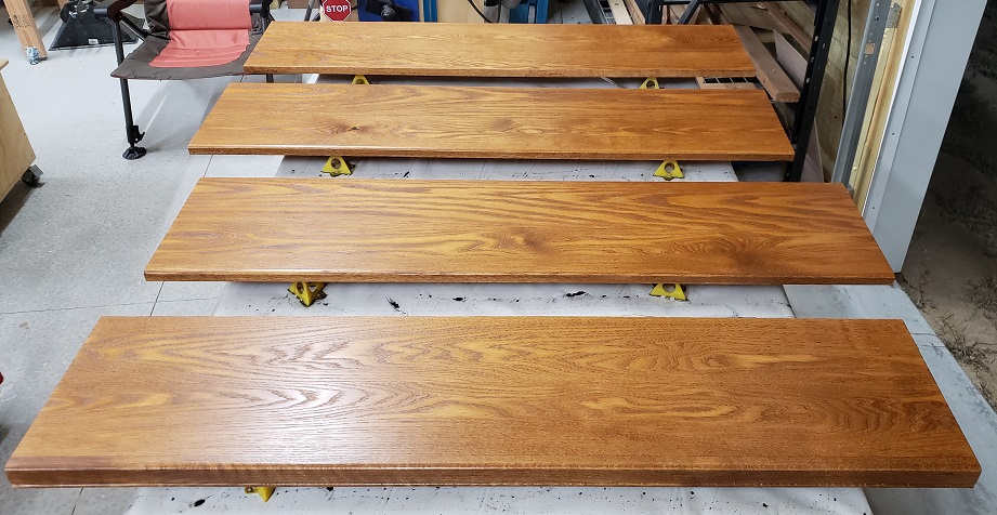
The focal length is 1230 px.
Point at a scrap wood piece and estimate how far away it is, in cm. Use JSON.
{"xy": [768, 67], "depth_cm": 313.4}
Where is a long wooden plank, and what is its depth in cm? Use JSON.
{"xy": [519, 233], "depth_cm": 207.9}
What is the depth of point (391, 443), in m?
1.748
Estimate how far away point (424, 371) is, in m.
1.847
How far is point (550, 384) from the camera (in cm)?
182.0
